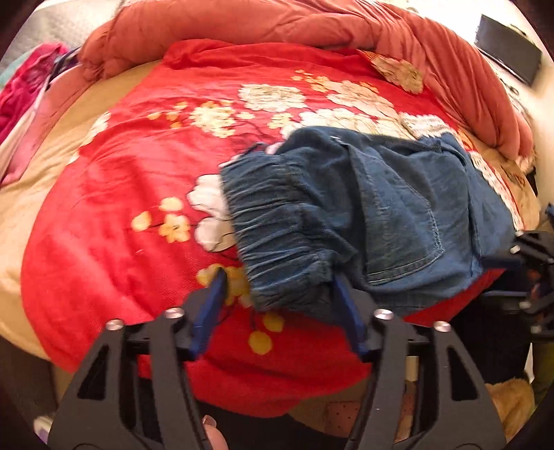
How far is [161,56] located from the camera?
1.434ft

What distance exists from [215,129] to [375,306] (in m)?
0.243

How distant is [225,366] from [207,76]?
0.459 meters

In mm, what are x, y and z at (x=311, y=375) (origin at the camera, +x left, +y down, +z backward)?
(-24, 105, -118)

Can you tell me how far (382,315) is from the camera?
72 mm

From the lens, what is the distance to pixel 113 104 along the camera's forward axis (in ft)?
0.994

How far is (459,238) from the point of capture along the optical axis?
0.139 m

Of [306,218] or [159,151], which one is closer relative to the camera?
[306,218]

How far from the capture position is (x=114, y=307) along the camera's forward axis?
99 millimetres

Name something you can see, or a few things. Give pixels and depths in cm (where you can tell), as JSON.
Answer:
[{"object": "red flowered bedspread", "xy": [138, 207], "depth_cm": 14.9}, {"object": "rolled salmon duvet", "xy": [311, 24]}, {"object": "dark screen", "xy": [509, 58]}, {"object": "gathered elastic waistband", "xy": [277, 235], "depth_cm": 12.0}]

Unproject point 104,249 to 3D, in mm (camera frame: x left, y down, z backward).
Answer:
(133, 21, -126)

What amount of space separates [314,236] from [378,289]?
0.050 metres

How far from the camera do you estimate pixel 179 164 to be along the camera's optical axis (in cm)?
18.4

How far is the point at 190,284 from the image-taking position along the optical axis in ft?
0.402

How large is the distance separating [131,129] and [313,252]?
275mm

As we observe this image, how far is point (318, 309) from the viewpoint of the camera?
11.5 cm

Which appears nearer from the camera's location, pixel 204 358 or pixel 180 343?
pixel 180 343

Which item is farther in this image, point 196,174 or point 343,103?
point 343,103
